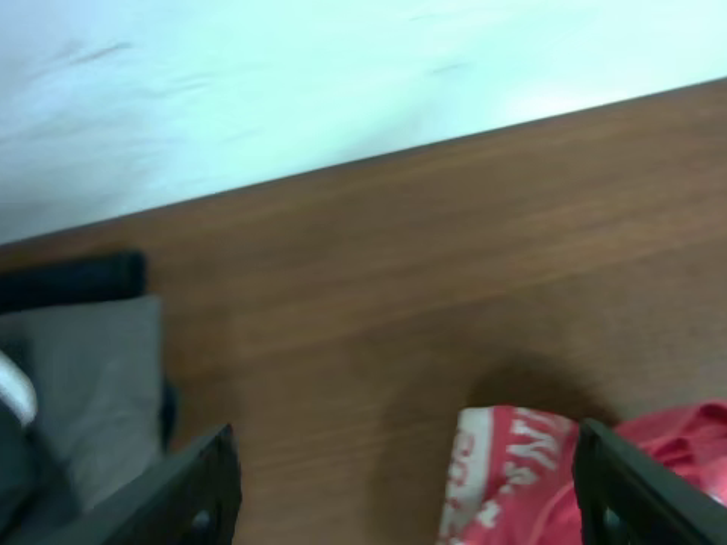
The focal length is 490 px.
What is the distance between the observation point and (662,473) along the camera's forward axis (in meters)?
0.07

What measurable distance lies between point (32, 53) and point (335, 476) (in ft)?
1.05

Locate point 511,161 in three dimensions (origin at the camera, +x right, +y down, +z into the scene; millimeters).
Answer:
(133, -100, 430)

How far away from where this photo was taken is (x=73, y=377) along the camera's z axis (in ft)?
1.06

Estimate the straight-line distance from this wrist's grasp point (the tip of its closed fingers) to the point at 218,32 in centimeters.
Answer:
27.1

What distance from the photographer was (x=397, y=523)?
350 mm

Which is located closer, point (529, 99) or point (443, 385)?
point (443, 385)

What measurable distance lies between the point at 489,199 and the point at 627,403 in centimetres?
19.9

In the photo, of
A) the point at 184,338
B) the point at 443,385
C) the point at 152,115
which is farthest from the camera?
the point at 184,338

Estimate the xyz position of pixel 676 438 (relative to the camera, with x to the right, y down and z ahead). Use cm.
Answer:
(18.4, 9.8, 27.2)

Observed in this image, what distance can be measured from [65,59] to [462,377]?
1.064ft

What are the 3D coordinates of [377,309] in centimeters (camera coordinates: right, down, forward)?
(1.3, 3.0, 40.0)

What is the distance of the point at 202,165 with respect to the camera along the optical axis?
1.324 feet

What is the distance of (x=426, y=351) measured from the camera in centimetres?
38.6

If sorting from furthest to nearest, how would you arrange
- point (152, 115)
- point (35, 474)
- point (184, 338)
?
1. point (184, 338)
2. point (152, 115)
3. point (35, 474)

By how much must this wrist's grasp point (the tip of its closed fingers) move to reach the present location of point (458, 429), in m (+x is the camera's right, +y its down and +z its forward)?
(0.058, 0.076, 0.245)

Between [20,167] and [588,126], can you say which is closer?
[20,167]

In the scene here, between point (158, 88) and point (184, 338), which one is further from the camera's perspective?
point (184, 338)

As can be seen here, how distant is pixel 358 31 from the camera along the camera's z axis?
1.001ft

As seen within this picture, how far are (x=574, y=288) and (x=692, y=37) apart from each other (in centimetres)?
22.7

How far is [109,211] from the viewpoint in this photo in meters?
0.44

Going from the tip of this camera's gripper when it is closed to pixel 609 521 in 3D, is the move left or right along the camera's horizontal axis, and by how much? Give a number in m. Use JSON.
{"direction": "right", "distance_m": 0.033}

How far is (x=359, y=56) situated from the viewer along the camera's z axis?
326 millimetres

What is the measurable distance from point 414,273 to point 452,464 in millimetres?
151

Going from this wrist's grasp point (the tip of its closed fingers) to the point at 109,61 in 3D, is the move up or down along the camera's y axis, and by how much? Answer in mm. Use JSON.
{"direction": "up", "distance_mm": 153}

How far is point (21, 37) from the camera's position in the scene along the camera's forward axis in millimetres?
266

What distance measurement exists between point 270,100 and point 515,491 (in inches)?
11.97
